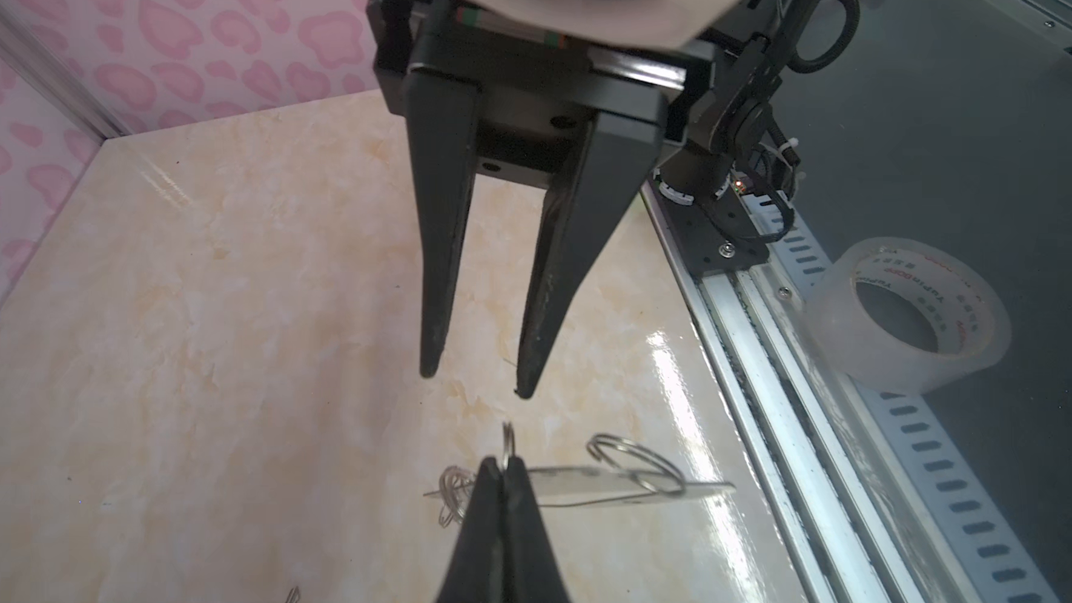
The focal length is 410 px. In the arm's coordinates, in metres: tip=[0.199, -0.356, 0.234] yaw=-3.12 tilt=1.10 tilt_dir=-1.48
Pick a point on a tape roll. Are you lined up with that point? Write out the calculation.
Tape roll: pixel (904, 266)
Where the gripper would land if it went straight down: (540, 536)
Offset right in the image: about 0.295 m
Offset up in the image: about 0.159 m
Image right, in the arm's axes = (cos(yaw), sin(yaw)) = (cos(-3.12), sin(-3.12)) = (-1.000, -0.022)
Image up, in the arm's axes = (-sin(yaw), cos(yaw)) = (0.022, -1.000)
Move = offset right * image right + offset up * image up = 0.295 * (-1.000, -0.022) + 0.159 * (0.022, -1.000) = (-0.292, -0.165) m
New position = tip + move = (0.199, -0.356) + (-0.292, -0.165) = (-0.093, -0.521) m
Length of the move = sqrt((-0.292)^2 + (-0.165)^2) = 0.335 m
Lined up (within 0.02 m)? 0.335 >= 0.02, so no
